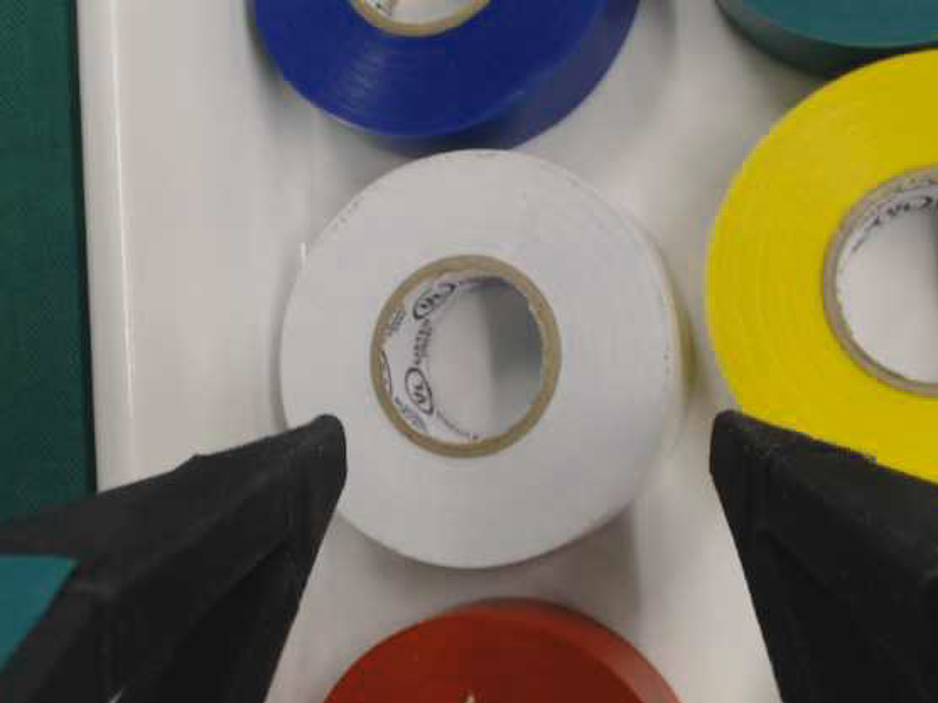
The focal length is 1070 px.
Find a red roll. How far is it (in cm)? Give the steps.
Pixel: (535, 670)
Endpoints: (341, 680), (663, 680)
Apparent size = 663 - 341 = 322 px
Physical size ≈ 5.9 cm
Distance = focal length · physical size / apparent size = 1070 · 5.9 / 322 = 19.6 cm
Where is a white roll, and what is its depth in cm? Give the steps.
Pixel: (505, 437)
Endpoints: (380, 179), (587, 531)
Apparent size = √((587 - 380)² + (531 - 179)²) = 408 px
Physical size ≈ 7.3 cm
Distance = focal length · physical size / apparent size = 1070 · 7.3 / 408 = 19.1 cm
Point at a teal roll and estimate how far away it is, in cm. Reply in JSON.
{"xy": [827, 37], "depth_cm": 17.1}
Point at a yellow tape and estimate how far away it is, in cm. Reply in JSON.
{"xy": [932, 110], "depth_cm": 16.4}
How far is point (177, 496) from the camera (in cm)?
12.1
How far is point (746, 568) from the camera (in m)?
0.15
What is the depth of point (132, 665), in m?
0.10
